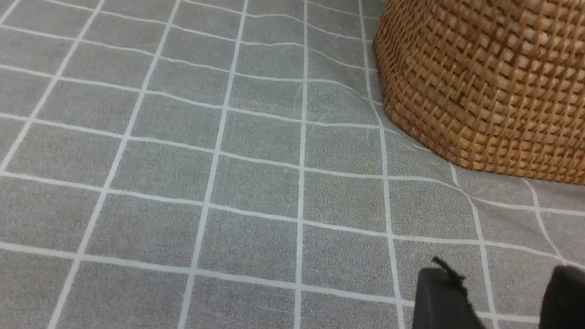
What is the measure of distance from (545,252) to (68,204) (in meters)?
0.245

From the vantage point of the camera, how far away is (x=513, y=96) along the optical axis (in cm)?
29.3

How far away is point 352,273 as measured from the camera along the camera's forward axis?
25.2cm

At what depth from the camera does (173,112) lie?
30.5cm

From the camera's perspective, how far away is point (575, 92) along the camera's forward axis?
291 mm

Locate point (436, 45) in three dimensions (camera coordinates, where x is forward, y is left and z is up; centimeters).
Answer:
(30.9, -8.4, 6.9)

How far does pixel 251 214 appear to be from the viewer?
0.867 ft

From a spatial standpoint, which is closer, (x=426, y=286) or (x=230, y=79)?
(x=426, y=286)

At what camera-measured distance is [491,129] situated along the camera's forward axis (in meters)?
0.307

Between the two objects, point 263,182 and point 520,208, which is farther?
point 520,208

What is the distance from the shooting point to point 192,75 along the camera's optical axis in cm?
33.2

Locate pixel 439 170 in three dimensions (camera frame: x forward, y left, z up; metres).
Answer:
(0.319, -0.088, -0.004)

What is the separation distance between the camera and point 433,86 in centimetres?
31.6

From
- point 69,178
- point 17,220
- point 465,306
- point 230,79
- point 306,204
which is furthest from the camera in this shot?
point 230,79

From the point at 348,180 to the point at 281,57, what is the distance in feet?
0.379

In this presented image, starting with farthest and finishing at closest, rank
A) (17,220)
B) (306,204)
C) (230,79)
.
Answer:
(230,79) → (306,204) → (17,220)

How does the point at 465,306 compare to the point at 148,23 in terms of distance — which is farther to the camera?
the point at 148,23

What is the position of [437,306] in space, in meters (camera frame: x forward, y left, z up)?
(0.094, -0.026, -0.025)

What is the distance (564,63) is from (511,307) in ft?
0.423

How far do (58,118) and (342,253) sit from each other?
16.4 cm

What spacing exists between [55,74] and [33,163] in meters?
0.071

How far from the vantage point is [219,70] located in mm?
343
